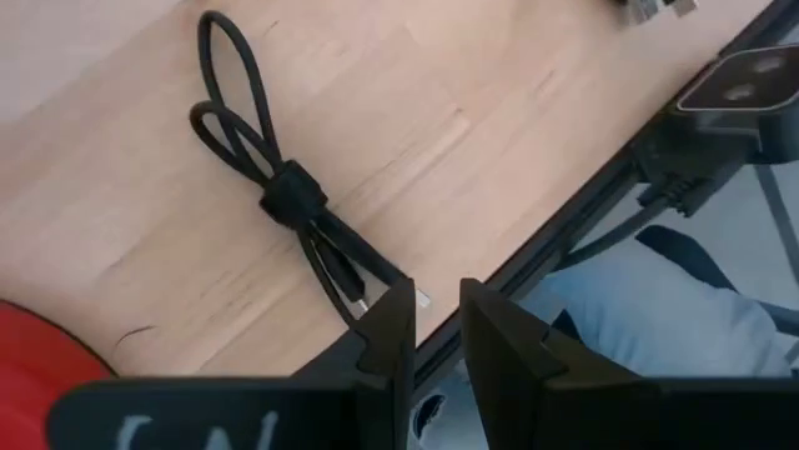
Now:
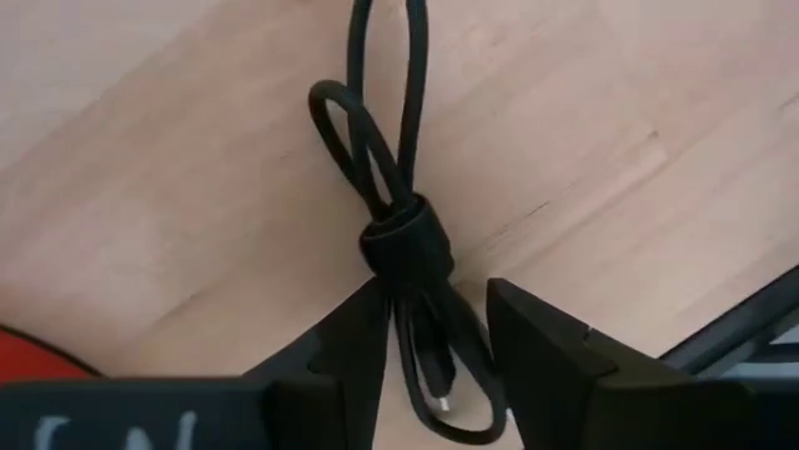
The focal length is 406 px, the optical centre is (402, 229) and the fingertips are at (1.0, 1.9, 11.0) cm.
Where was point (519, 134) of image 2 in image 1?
[366, 114]
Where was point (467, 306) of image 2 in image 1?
[354, 234]
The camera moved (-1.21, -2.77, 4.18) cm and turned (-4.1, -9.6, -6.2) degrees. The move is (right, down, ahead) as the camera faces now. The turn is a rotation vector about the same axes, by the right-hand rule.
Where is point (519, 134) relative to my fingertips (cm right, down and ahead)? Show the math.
In image 1: (366, 114)
Lens distortion: small
Corrected for the turn = (366, 114) rotated by (4.1, 9.6, 6.2) degrees = (449, 82)
Parallax in x = 449 − 519 = -70 px
Pixels from centre = 449 − 402 = 47 px
Depth = (focal length × move right − pixels from centre × move ahead) ÷ parallax = (406 × (-1.21) − 47 × 4.18) ÷ (-70) = (-491.26 − 196.46) ÷ (-70) = -687.72 ÷ (-70) = 9.8 cm
Right of the camera = (x − centre x) × depth ÷ focal length = (519 − 402) × 9.8 ÷ 406 = 2.8 cm
Down from the camera = (y − centre y) × depth ÷ focal length = (134 − 229) × 9.8 ÷ 406 = -2.3 cm
Offset = (right, down, depth) − fingertips = (2.8, -2.3, 9.8) − (1.0, 1.9, 11.0) = (1.8, -4.2, -1.2) cm
Would the fingertips close on that exact spot? no
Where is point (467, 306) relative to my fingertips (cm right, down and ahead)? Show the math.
In image 1: (354, 234)
Lens distortion: small
Corrected for the turn = (354, 234) rotated by (4.1, 9.6, 6.2) degrees = (423, 203)
Parallax in y = 203 − 306 = -103 px
Pixels from centre = 203 − 229 = -26 px
Depth = (focal length × move down − pixels from centre × move ahead) ÷ parallax = (406 × (-2.77) − (-26) × 4.18) ÷ (-103) = (-1124.62 − (-108.68)) ÷ (-103) = -1015.94 ÷ (-103) = 9.9 cm
Right of the camera = (x − centre x) × depth ÷ focal length = (467 − 402) × 9.9 ÷ 406 = 1.6 cm
Down from the camera = (y − centre y) × depth ÷ focal length = (306 − 229) × 9.9 ÷ 406 = 1.9 cm
Offset = (right, down, depth) − fingertips = (1.6, 1.9, 9.9) − (1.0, 1.9, 11.0) = (0.6, 0.0, -1.1) cm
Would the fingertips close on that exact spot? yes
